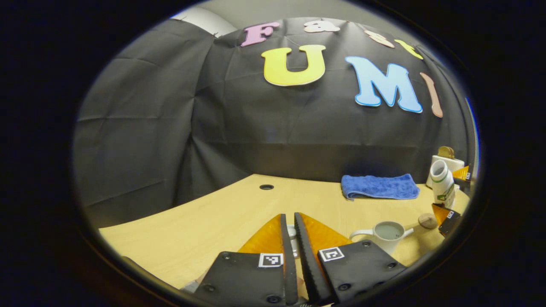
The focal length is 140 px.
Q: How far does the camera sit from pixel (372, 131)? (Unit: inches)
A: 17.0in
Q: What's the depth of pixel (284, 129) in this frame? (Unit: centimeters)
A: 57.7cm
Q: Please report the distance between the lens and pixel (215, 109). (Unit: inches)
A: 26.0in
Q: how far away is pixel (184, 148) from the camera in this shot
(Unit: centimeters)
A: 66.7cm
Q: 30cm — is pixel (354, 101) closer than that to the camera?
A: no
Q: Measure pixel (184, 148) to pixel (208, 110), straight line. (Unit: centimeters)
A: 28.7cm
